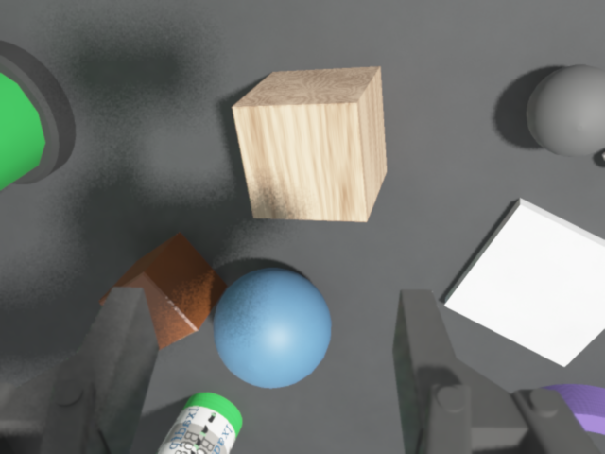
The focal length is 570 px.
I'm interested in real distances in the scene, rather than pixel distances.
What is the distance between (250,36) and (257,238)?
126 millimetres

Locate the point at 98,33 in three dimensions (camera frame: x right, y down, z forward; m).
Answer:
(-0.115, -0.109, 0.325)

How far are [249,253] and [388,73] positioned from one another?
0.150 metres

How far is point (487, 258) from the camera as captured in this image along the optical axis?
0.316 metres

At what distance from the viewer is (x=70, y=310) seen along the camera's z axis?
0.458 metres

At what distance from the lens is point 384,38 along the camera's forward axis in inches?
11.04

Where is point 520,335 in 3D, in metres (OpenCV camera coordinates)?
(0.128, 0.063, 0.336)

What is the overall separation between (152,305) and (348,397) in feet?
0.524

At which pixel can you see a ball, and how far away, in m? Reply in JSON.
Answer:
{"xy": [569, 111], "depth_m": 0.236}

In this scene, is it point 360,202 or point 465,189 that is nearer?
point 360,202

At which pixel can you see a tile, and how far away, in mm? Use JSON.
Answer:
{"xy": [537, 284], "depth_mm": 315}

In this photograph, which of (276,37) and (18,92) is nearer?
(276,37)

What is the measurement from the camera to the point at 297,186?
0.270 metres

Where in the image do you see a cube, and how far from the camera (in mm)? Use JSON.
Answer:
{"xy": [313, 144], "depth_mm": 256}

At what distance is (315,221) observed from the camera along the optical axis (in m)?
0.347

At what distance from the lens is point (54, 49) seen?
0.338m

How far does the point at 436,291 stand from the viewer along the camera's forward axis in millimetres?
347

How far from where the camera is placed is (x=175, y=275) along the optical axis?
0.360 m

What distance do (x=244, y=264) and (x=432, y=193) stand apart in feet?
0.443

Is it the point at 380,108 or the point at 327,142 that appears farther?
the point at 380,108
